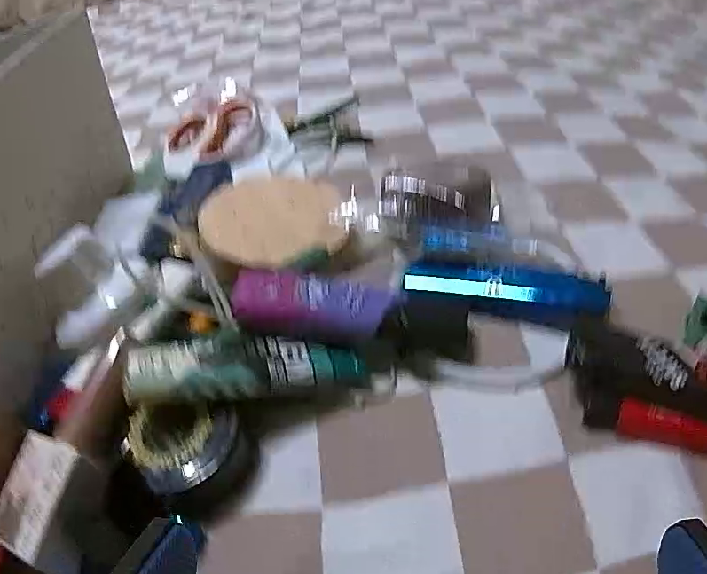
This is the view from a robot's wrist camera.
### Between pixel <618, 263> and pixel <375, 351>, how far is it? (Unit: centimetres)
11.4

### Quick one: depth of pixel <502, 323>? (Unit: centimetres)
20.2

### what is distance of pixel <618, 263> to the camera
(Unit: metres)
0.218

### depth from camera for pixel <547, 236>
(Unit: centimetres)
23.5

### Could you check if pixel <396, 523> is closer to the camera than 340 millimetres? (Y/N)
Y

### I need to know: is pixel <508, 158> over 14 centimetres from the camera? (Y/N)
Y

